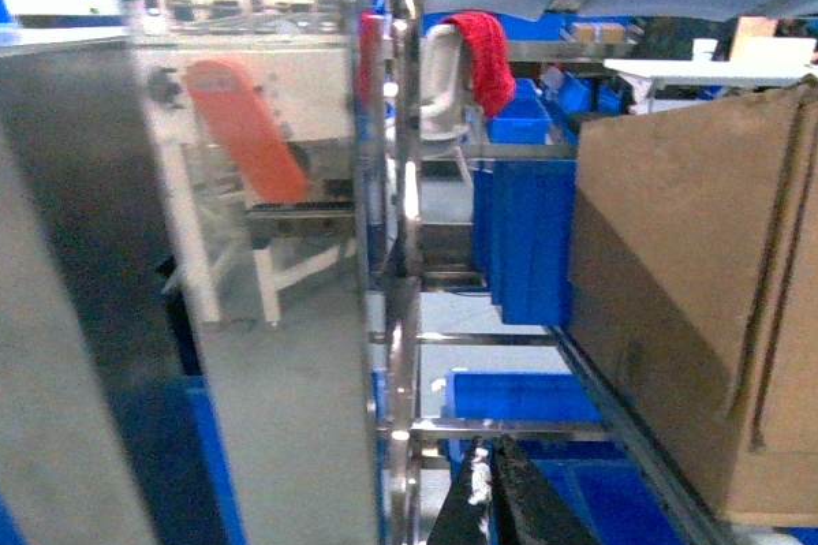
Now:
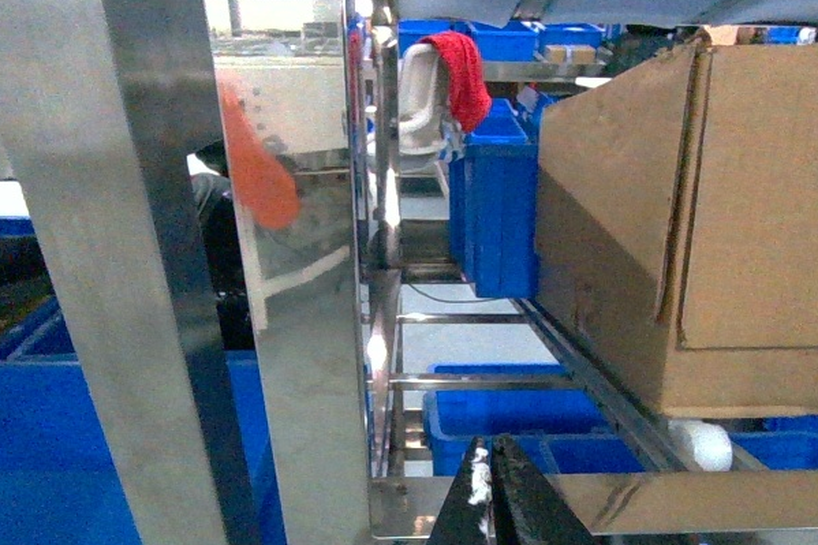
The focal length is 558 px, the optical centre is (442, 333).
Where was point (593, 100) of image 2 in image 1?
[648, 127]
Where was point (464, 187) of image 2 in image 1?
[492, 199]
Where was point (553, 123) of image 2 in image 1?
[596, 143]
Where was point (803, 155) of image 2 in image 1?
out of view
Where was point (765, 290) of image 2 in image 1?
out of view
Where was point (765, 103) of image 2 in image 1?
out of view
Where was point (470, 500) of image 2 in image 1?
on the gripper
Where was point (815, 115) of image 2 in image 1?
out of view
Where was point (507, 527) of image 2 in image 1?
on the gripper
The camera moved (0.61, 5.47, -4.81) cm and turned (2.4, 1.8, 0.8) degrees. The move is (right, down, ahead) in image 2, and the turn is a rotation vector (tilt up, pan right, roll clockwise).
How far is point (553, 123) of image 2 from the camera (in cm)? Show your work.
Same point in image 1: (596, 143)
Lens distortion: small
With the camera's turn undone = (596, 143) rotated by (-2.4, -1.8, -0.8) degrees = (573, 168)
Shift in y = 168 - 123 = 45 px
Pixels from centre = 168 - 333 = -165 px
Depth = (focal length * move down - pixels from centre * move ahead) / shift = (558 * 5.47 - (-165) * (-4.81)) / 45 = (3052.26 - 793.65) / 45 = 2258.61 / 45 = 50.2 cm
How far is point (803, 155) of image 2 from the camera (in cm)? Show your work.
Same point in image 1: out of view, so can't triangulate
Depth: about 27.2 cm
